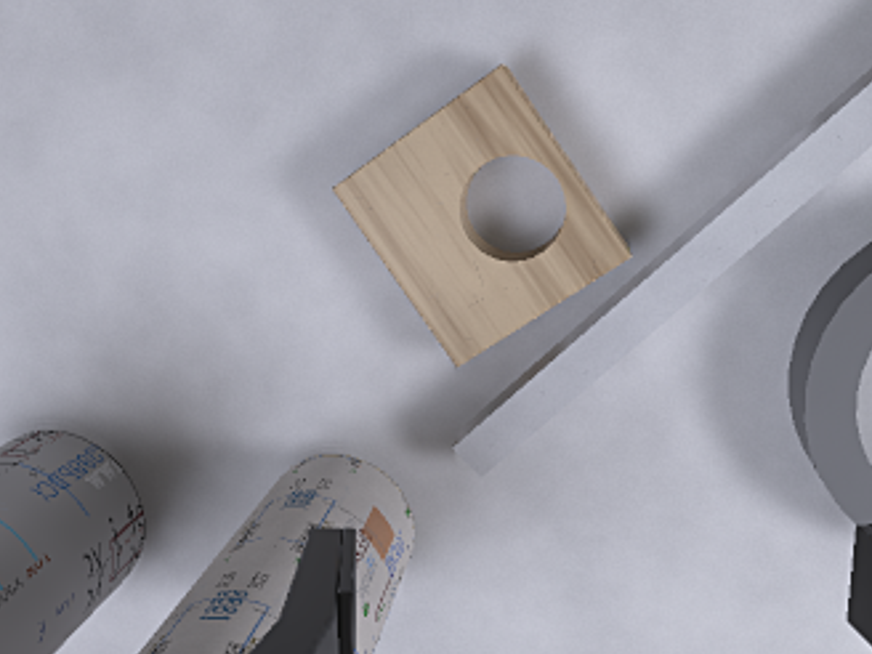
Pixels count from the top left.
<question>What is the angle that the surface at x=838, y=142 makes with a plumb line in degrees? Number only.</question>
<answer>90</answer>
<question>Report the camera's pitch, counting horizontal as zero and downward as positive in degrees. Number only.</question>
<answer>74</answer>
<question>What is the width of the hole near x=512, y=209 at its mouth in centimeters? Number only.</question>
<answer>3</answer>
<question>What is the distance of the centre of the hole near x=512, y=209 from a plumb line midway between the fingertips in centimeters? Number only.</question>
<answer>5</answer>
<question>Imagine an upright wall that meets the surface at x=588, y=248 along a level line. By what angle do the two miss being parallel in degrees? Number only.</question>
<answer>90</answer>
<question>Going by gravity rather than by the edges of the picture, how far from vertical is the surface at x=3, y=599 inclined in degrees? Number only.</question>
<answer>0</answer>
